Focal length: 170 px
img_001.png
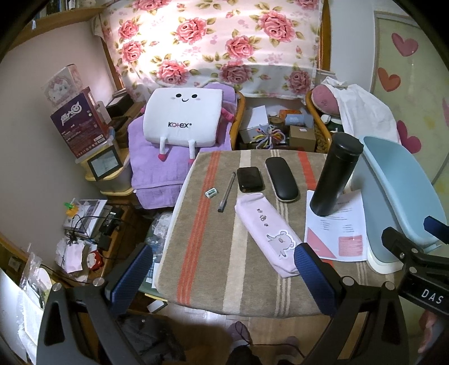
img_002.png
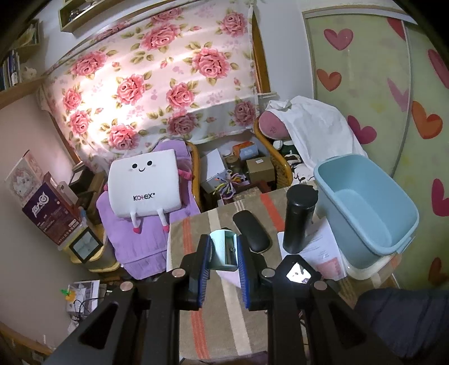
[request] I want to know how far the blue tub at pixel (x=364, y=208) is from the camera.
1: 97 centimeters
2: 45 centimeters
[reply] 2: 45 centimeters
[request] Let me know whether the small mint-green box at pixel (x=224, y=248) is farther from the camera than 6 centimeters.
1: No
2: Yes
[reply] 2: Yes
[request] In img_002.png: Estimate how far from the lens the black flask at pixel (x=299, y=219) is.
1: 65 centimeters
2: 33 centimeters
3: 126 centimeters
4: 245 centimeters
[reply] 2: 33 centimeters
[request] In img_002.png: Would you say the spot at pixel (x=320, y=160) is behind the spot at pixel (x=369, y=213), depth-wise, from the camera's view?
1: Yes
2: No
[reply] 1: Yes
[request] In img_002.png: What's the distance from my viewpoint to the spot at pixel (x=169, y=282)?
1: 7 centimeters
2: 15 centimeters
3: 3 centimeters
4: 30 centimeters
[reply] 1: 7 centimeters
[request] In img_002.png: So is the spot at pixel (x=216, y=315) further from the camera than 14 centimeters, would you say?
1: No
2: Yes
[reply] 2: Yes
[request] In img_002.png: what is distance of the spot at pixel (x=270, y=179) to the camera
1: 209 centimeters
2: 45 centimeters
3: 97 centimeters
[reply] 3: 97 centimeters
